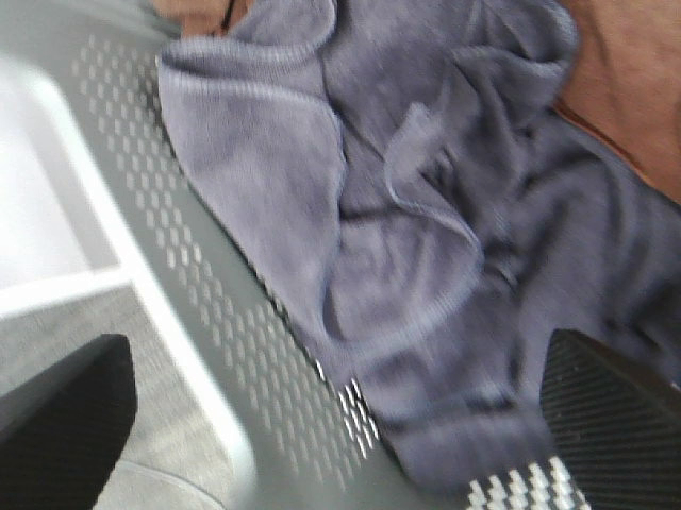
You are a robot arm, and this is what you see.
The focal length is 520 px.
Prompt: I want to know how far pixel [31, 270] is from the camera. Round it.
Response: approx. 27 centimeters

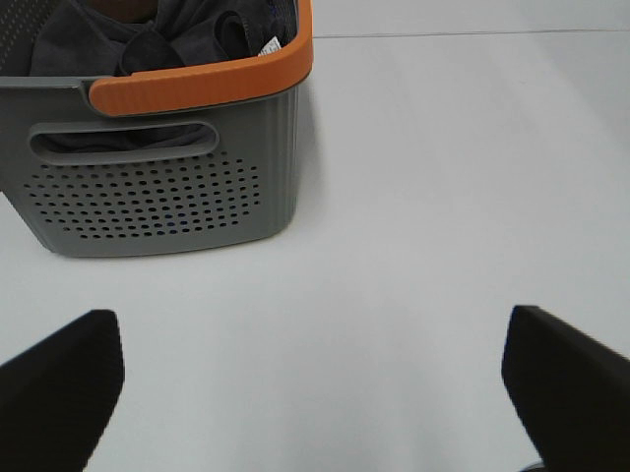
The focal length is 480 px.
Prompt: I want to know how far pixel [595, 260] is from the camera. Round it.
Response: approx. 45 centimeters

